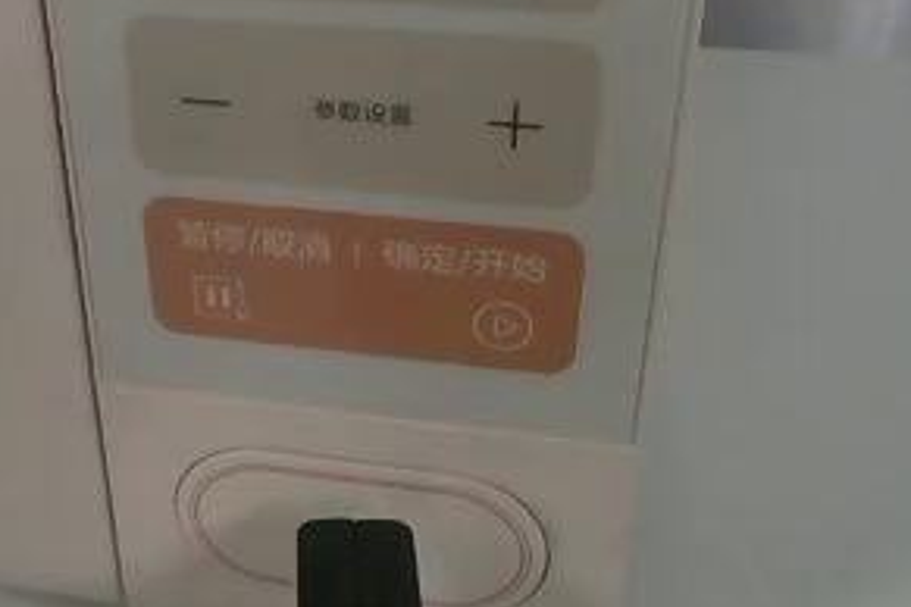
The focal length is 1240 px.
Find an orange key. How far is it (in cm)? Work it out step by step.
Position in the image: (364, 283)
Endpoints: (149, 265), (580, 305)
Apparent size = √((580 − 149)² + (305 − 265)²) = 433 px
Physical size ≈ 5.8 cm
Distance from the camera = focal length × physical size / apparent size = 1240 × 5.8 / 433 = 16.6 cm
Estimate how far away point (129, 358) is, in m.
0.182
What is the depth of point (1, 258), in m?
0.178
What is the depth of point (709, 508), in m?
0.247
